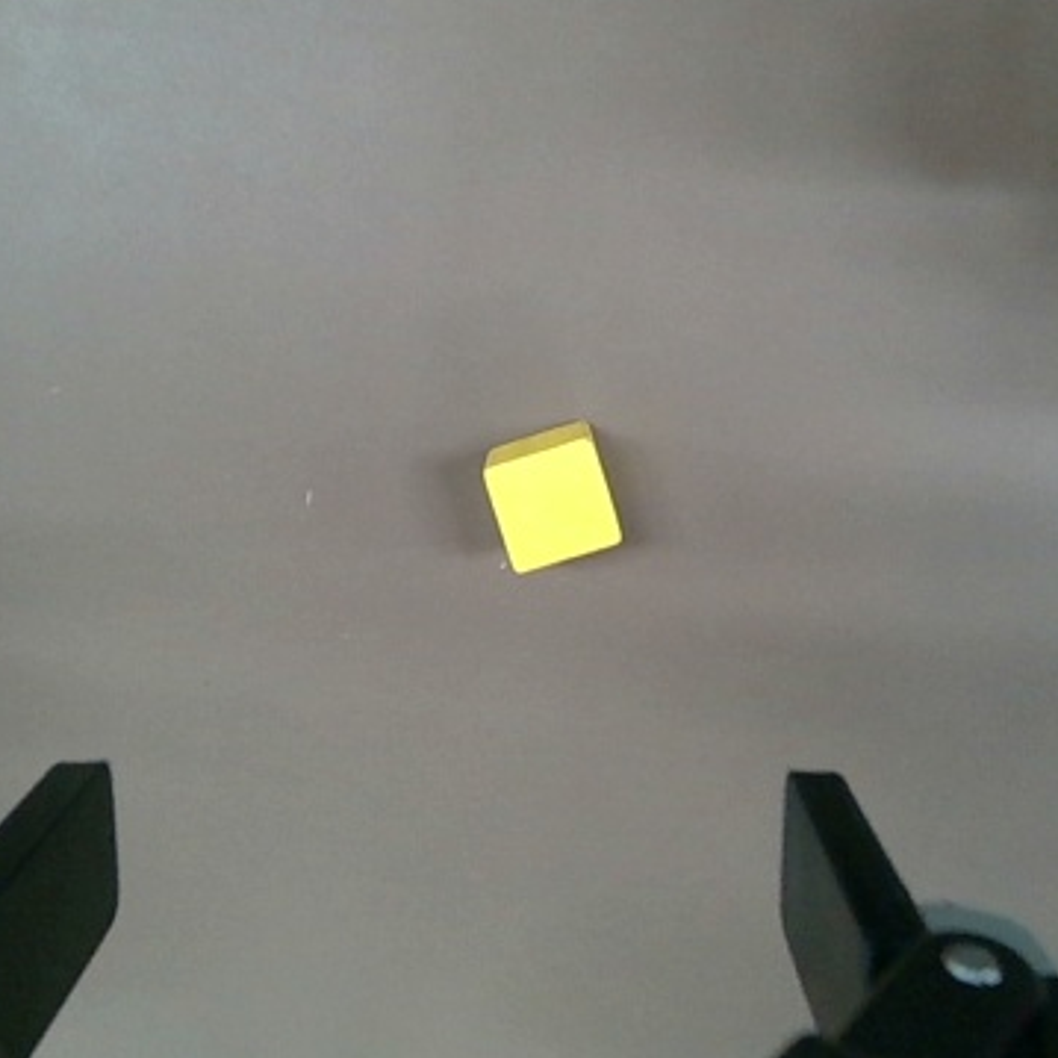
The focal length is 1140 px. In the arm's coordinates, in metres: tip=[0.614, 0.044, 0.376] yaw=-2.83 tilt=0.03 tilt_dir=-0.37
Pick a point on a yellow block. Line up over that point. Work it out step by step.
Yellow block: pixel (549, 496)
Where the gripper would land: (522, 442)
Offset right in the picture: about 0.013 m
Offset up in the picture: about -0.020 m
Picture right, in the arm's axes = (cos(yaw), sin(yaw)) = (cos(-2.83), sin(-2.83)) = (-0.952, -0.307)
Picture up, in the arm's axes = (-sin(yaw), cos(yaw)) = (0.307, -0.952)
Move = offset right * picture right + offset up * picture up = 0.013 * (-0.952, -0.307) + (-0.020) * (0.307, -0.952) = (-0.019, 0.015) m
Goal = tip + move = (0.614, 0.044) + (-0.019, 0.015) = (0.595, 0.059) m
Length of the move = sqrt((-0.019)^2 + 0.015^2) = 0.024 m
Lined up already (within 0.02 m)? 0.024 >= 0.02, so no
